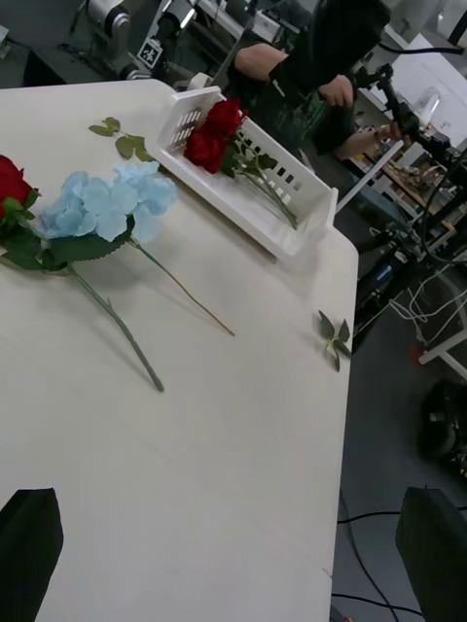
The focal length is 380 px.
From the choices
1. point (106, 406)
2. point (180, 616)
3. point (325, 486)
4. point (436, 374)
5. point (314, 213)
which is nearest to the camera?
point (180, 616)

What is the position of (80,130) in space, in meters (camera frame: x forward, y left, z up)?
(0.640, 0.255, 0.306)

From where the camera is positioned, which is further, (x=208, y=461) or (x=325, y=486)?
(x=325, y=486)

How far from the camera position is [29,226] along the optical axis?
0.42 metres

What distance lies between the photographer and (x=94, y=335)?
0.41m

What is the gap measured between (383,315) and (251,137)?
2.29 m

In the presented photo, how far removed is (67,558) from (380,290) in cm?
116.4

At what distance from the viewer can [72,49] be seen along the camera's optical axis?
2318 mm

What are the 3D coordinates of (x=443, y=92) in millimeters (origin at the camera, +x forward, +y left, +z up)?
(2502, -1404, 1454)

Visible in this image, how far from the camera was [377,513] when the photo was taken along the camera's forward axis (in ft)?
5.03

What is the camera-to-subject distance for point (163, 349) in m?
0.46

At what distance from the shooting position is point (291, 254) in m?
0.72

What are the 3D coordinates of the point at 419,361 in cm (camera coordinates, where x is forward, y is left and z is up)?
(268.3, -133.1, -35.3)

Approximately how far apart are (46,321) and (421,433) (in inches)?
87.18

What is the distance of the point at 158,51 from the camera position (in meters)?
1.67

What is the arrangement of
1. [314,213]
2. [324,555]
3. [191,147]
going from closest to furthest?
1. [324,555]
2. [191,147]
3. [314,213]

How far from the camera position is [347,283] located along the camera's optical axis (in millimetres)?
896

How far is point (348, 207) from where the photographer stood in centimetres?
393.6

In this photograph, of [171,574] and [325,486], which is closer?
[171,574]

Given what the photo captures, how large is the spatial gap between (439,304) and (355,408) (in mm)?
2128

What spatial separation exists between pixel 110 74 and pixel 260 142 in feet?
5.58

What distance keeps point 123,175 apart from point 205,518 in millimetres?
368

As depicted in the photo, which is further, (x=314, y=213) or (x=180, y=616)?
(x=314, y=213)
